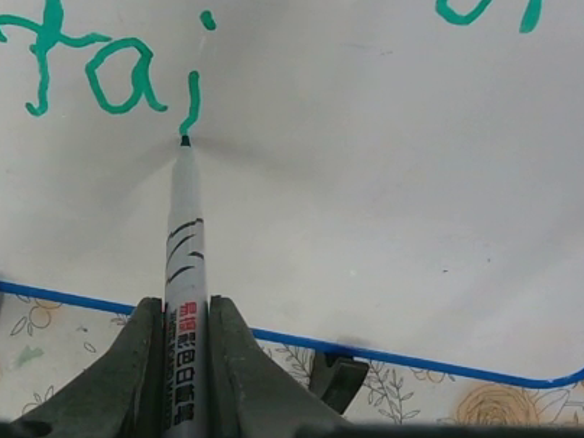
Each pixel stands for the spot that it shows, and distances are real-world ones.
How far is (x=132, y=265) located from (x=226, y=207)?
47 mm

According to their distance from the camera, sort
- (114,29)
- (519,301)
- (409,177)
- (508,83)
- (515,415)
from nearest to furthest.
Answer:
(114,29), (508,83), (409,177), (519,301), (515,415)

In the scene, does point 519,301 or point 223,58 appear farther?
point 519,301

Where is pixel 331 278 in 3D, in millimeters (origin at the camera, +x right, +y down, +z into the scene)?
(14, 22, 241)

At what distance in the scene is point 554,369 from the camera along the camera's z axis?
28.6 centimetres

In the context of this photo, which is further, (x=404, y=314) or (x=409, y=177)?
(x=404, y=314)

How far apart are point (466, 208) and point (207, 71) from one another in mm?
99

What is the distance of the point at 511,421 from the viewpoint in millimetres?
309

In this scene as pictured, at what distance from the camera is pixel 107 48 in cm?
16.9

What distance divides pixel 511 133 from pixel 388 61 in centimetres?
4.7

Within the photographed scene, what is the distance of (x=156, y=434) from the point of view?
10.2 centimetres

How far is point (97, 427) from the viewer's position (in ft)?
0.229

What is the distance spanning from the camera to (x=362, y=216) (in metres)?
0.219

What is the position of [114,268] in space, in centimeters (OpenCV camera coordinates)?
(-6.8, 1.9, 23.2)

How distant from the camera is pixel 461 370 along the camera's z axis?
11.25 inches

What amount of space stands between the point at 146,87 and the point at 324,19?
0.053 meters

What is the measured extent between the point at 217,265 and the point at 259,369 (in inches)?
5.40

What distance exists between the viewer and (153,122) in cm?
18.7

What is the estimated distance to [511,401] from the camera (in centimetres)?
31.1

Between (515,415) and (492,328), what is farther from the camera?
(515,415)

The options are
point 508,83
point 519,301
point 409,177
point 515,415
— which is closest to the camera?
point 508,83

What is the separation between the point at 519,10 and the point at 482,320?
0.430 feet

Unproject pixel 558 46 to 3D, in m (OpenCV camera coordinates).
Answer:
(0.069, -0.045, 0.179)
